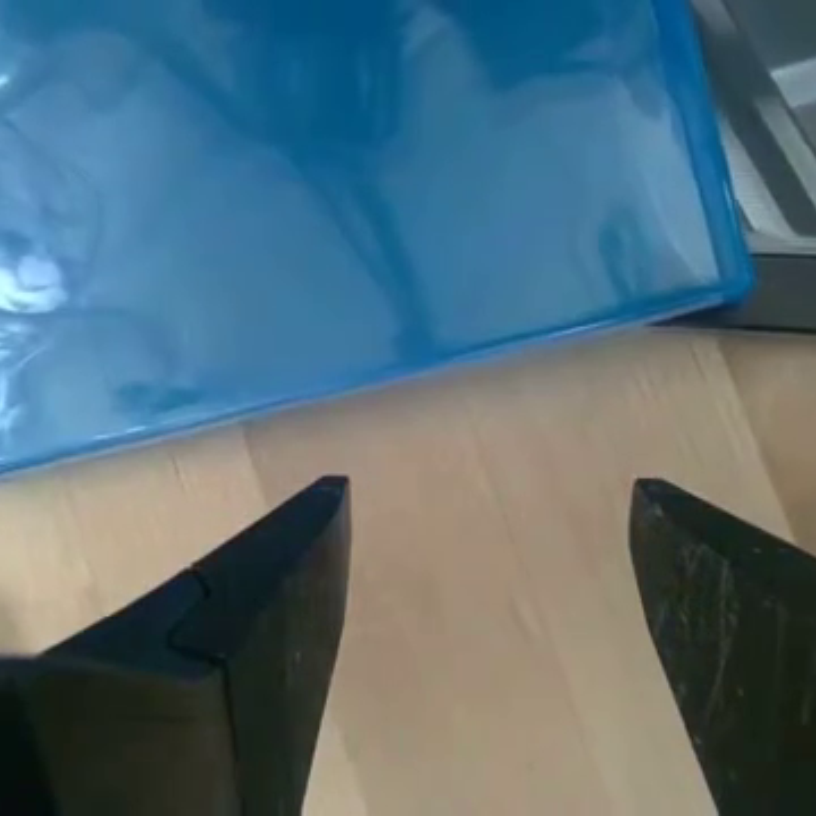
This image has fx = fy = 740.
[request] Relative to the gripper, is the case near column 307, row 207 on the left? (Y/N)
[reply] Y
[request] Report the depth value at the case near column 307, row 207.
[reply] 14.6 cm
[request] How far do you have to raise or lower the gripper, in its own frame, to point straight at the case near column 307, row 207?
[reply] Up by 4.2 cm
